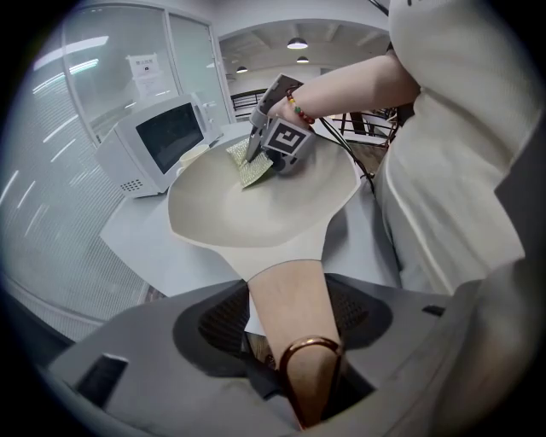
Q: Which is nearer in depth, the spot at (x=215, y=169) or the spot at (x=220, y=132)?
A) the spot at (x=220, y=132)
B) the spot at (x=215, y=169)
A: B) the spot at (x=215, y=169)
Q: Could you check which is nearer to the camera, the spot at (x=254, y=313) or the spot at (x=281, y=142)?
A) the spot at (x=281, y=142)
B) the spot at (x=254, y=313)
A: B) the spot at (x=254, y=313)
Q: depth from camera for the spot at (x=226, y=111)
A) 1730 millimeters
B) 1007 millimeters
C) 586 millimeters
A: A) 1730 millimeters
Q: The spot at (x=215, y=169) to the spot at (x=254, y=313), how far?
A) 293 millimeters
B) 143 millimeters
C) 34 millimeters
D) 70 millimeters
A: A) 293 millimeters
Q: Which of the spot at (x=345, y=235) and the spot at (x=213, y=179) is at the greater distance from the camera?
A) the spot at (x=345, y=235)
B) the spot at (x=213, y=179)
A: B) the spot at (x=213, y=179)
